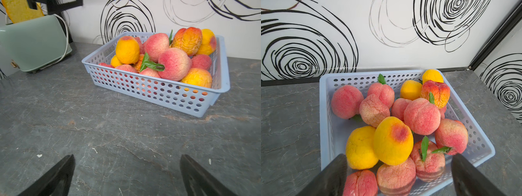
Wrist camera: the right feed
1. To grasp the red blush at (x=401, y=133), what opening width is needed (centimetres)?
2.9 cm
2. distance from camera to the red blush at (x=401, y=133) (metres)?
0.211 m
